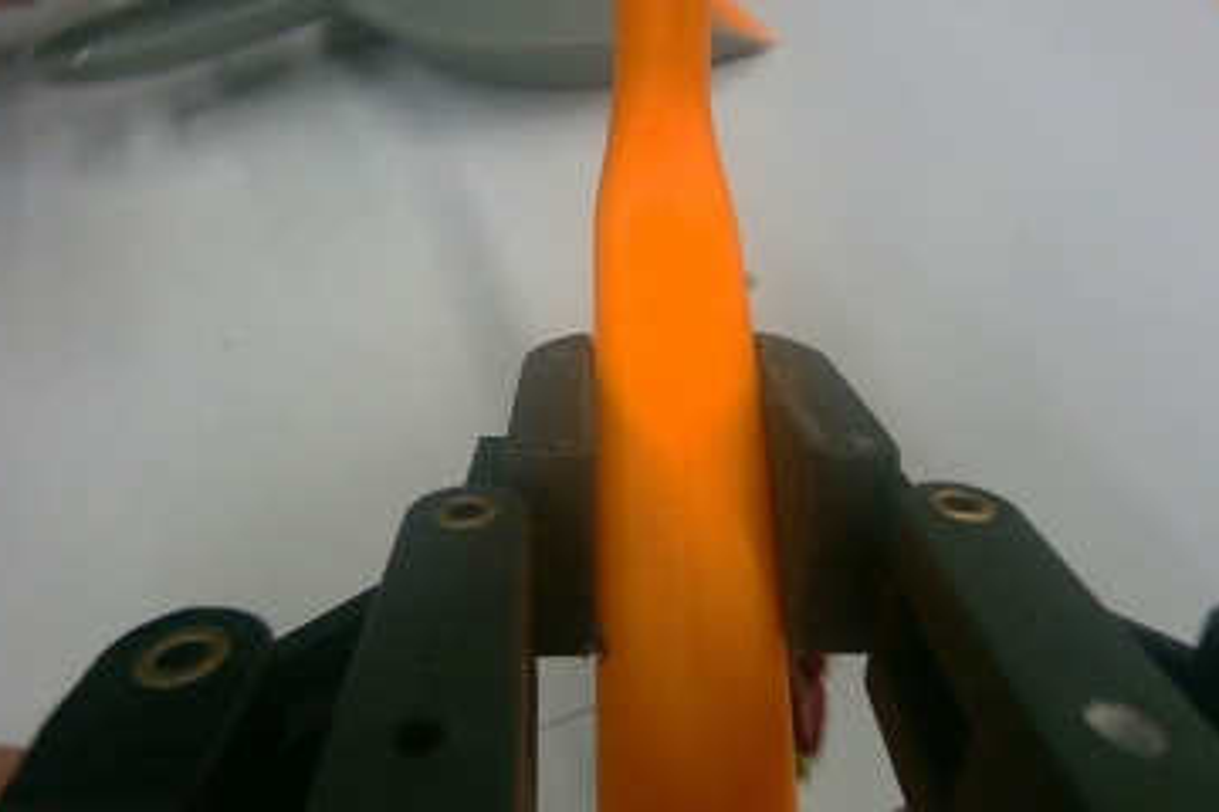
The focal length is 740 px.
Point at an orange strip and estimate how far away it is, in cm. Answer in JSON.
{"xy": [692, 705], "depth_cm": 8.1}
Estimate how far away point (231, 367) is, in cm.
22.8
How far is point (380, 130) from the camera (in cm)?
28.0
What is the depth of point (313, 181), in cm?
26.7
